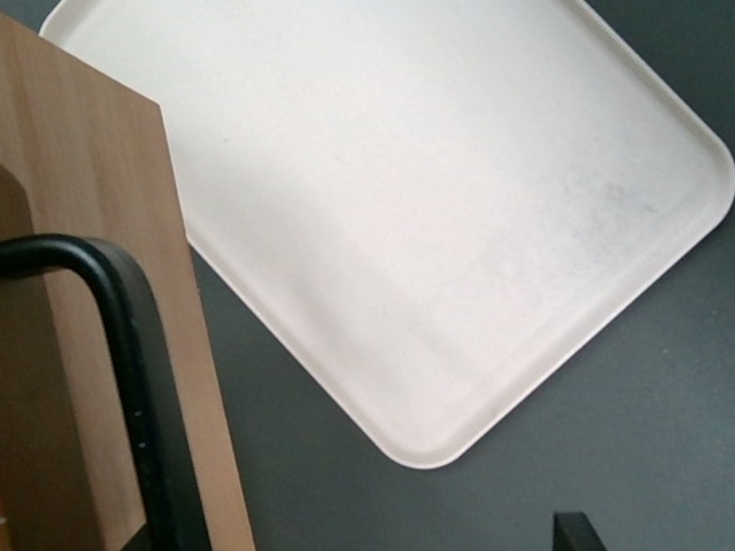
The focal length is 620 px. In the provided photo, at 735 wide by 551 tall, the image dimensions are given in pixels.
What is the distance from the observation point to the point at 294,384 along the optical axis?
1.333 ft

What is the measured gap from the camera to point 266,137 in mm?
404

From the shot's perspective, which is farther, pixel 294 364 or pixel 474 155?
pixel 294 364

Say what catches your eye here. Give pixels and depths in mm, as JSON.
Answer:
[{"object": "handle", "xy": [145, 410], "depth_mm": 128}]

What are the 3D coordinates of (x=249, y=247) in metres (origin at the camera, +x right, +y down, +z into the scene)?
(-0.076, -0.018, 0.407)

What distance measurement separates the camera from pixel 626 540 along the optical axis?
0.369 metres

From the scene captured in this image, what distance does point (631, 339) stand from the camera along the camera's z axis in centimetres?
36.6

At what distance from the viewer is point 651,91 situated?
0.360m

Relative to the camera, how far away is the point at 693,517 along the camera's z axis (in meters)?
0.361

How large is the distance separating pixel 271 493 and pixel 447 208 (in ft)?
0.724

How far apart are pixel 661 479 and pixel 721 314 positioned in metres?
0.107

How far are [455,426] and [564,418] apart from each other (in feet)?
0.224

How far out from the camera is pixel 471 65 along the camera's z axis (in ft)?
1.247

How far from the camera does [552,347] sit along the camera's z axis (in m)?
0.375

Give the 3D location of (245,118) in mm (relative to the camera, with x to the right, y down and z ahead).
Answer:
(-77, -99, 406)

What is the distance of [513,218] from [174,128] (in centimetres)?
22.5

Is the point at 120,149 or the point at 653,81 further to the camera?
the point at 653,81

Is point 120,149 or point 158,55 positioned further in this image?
point 158,55
